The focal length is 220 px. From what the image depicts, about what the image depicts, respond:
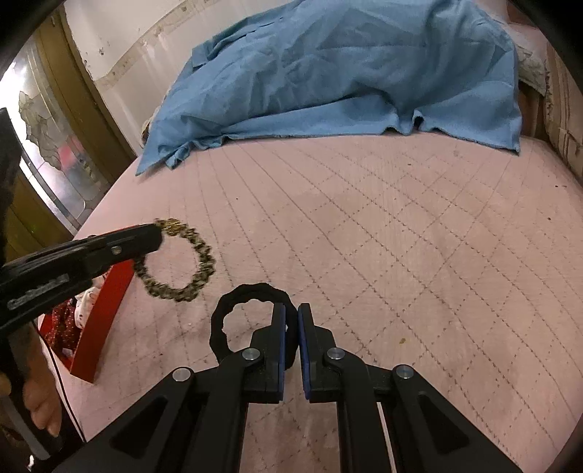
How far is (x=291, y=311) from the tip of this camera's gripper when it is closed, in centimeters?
1.1

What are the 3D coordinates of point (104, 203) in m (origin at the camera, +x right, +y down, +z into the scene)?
(-0.633, -0.164, 0.567)

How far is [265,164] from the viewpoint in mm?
338

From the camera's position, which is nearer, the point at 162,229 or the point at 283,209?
the point at 162,229

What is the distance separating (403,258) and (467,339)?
0.088 m

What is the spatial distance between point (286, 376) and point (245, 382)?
8.5cm

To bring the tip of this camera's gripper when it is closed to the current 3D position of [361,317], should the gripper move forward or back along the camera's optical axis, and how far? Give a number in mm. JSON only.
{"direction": "forward", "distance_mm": 24}

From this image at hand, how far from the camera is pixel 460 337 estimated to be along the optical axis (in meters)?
0.116

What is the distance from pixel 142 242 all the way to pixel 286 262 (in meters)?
0.125

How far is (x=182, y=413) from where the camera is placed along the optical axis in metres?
0.048

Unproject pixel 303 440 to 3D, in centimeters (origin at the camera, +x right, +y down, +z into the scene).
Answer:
(1.0, 12.2, 10.6)

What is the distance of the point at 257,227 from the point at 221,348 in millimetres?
156

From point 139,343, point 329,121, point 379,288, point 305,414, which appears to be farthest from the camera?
point 329,121

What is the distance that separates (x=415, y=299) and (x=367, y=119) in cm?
34.2

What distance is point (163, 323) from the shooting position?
197mm

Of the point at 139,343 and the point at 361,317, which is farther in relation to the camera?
the point at 139,343

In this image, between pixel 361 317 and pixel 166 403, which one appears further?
pixel 361 317

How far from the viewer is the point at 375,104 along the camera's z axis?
1.083 feet

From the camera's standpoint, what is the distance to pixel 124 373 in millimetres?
164

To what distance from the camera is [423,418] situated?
0.138 ft

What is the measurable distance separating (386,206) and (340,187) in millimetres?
62

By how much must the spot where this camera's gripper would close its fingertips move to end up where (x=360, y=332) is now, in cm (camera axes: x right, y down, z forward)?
(5.1, 2.1, 1.7)

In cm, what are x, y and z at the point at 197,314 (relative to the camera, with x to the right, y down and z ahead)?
(-8.5, 6.0, 19.4)

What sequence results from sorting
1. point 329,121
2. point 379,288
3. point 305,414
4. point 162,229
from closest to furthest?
point 305,414 → point 162,229 → point 379,288 → point 329,121

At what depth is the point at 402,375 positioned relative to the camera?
0.207 ft

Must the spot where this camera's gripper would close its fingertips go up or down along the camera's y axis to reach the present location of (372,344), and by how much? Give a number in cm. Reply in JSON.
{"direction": "down", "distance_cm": 2.8}

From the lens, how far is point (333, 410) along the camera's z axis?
11.6 cm
